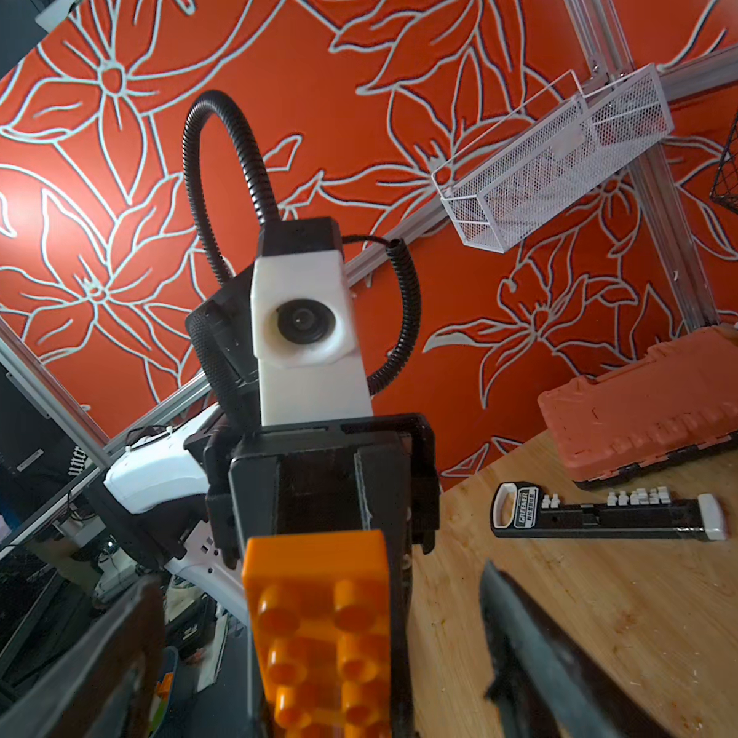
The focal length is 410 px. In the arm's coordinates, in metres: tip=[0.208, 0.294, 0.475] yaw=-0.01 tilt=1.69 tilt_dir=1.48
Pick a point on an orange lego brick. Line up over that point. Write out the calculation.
Orange lego brick: at (317, 577)
Where the gripper would land: (325, 595)
Error right in the image ≈ 0.002 m
Error up in the image ≈ -0.001 m
Image right, in the arm's axes = (cos(yaw), sin(yaw)) = (cos(-0.01), sin(-0.01)) = (1.000, -0.010)
Image up, in the arm's axes = (-sin(yaw), cos(yaw)) = (0.010, 1.000)
Move = error right * image right + error up * image up = 0.002 * (1.000, -0.010) + (-0.001) * (0.010, 1.000) = (0.002, -0.001) m
Goal = tip + move = (0.208, 0.294) + (0.002, -0.001) = (0.210, 0.293) m
Distance to move = sqrt(0.002^2 + (-0.001)^2) = 0.002 m
Lined up before moving (within 0.02 m)? 0.002 < 0.02, so yes
